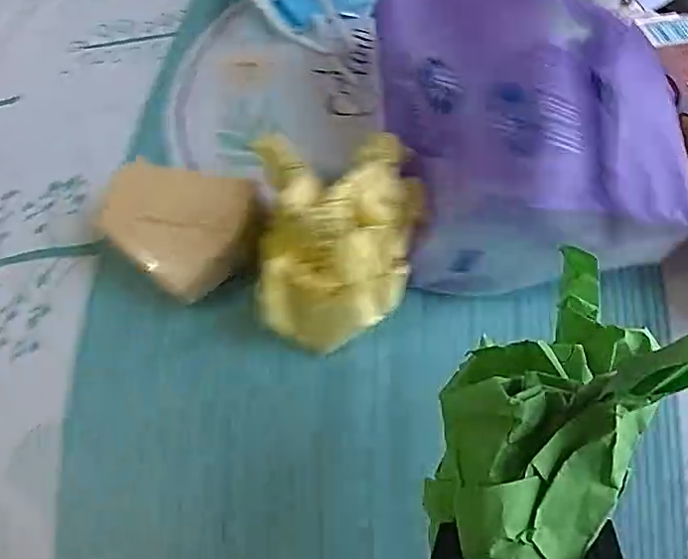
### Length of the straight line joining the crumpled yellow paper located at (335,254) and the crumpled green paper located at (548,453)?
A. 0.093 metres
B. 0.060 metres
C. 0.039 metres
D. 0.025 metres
A

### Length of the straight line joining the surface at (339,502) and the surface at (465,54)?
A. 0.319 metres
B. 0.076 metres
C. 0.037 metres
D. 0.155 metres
D

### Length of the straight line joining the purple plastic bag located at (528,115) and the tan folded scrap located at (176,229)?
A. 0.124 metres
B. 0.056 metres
A

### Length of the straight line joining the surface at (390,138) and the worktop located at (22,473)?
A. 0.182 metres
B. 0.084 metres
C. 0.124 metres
A

